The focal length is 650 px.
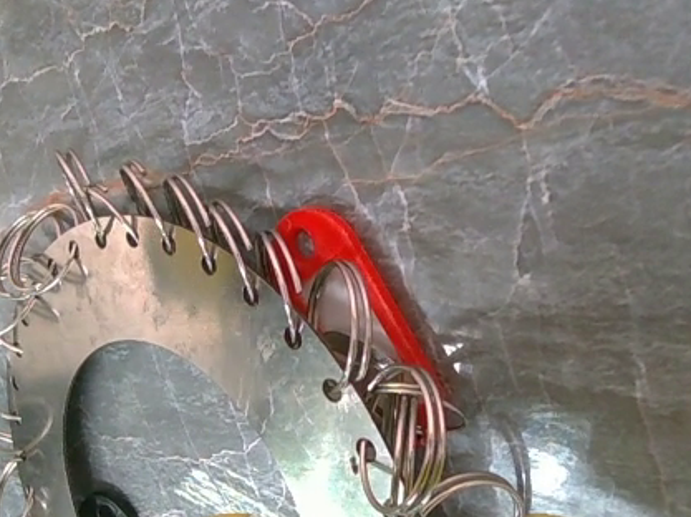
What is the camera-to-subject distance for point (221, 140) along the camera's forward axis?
0.130 meters

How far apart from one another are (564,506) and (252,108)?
90mm

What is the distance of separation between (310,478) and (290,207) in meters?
0.052

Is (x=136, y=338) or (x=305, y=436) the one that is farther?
(x=136, y=338)

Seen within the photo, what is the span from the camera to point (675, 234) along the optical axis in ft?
0.284

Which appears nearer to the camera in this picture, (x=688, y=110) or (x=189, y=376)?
(x=688, y=110)

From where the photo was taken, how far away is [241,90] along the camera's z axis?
0.124 m

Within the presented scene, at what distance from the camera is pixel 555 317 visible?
98mm

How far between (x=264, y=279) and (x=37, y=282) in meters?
0.076

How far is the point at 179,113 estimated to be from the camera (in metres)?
0.134

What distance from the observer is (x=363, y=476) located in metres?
0.115

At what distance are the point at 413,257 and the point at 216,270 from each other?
1.60 inches

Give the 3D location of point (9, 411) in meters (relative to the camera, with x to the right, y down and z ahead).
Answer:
(-0.099, 0.045, 0.193)

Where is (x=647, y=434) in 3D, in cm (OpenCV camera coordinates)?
(4.6, 2.7, 9.4)

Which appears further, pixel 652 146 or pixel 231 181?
pixel 231 181

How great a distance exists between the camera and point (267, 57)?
0.392 ft

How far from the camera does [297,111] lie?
118 mm
